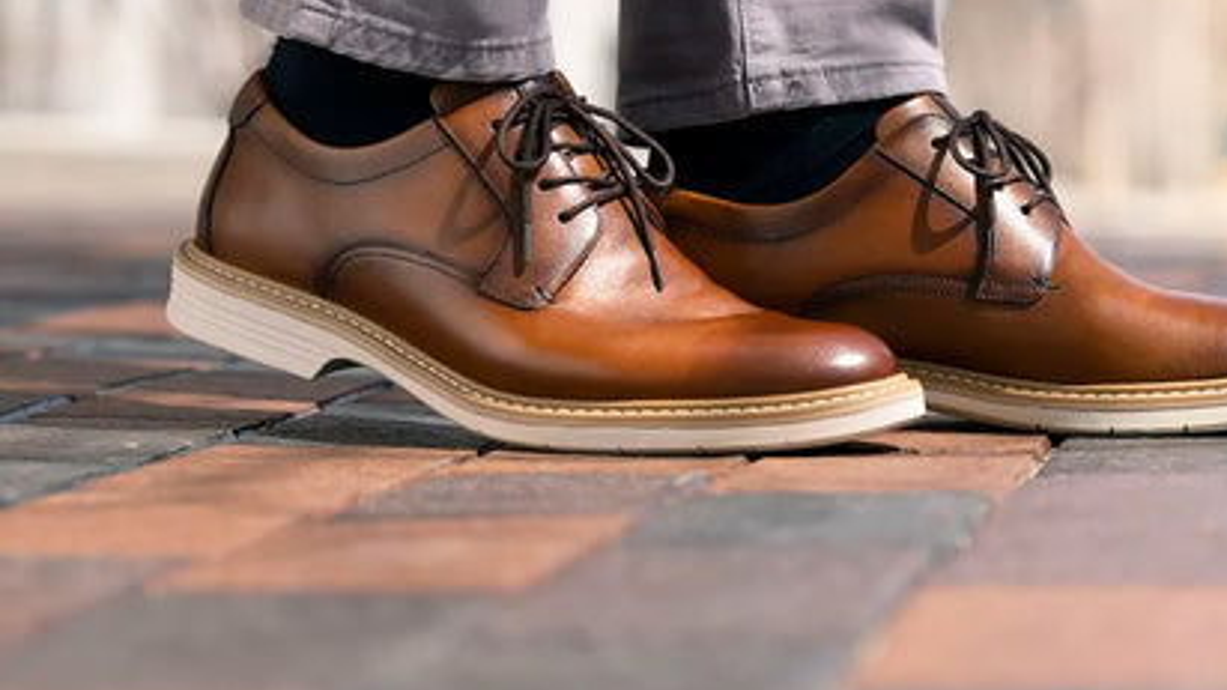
Prompt: Roughly how far is the pant cuff @ (783,94) from the brown leather oxford shoe @ (514,282) in the actual scene? Report lengths in feet.
Response: Roughly 0.5 feet.

Prompt: Work out how far pixel (601,297) is from pixel (998,410). Report lengths in feet.
Response: Roughly 0.6 feet.

Prompt: how far away is pixel (998,410) from the camera in this shot
Report lengths in feet.
Response: Roughly 5.9 feet.

Prompt: Give an estimate of the distance between pixel (601,425) and pixel (595,165). Report lengths in feet.
Response: Roughly 0.4 feet.

Prompt: How far away does the pant cuff @ (783,94) sit from the point where this was shot? Report lengths in feet.
Response: Roughly 5.9 feet.

